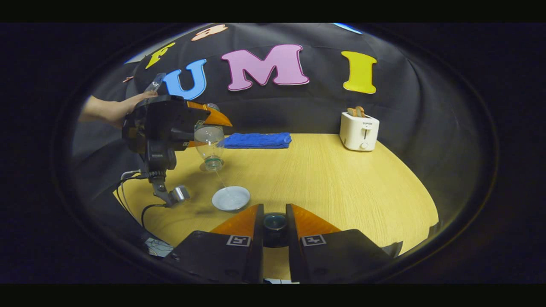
The small dark teacup lid at (275, 221) is at a depth of 11.3 centimeters.
The depth of the wooden table at (332, 183) is 33.3 centimeters.
Comparing how far the white toaster at (359, 130) and the folded blue towel at (257, 140) are from the camera, the farther is the folded blue towel.
The distance separating the wooden table at (332, 183) and the folded blue towel at (257, 140) is roughly 40.5 centimeters.
In the real scene, the small dark teacup lid at (275, 221) and the white toaster at (359, 130) are separated by 48.0 centimeters, point to point.
Between the point at (385, 114) and the point at (258, 180), the lens is nearest to the point at (258, 180).
From the lens, the point at (328, 233) is about 7.9 centimeters away.
Measured point to point, the point at (262, 74) and the point at (187, 228) are 69.1 centimeters apart.
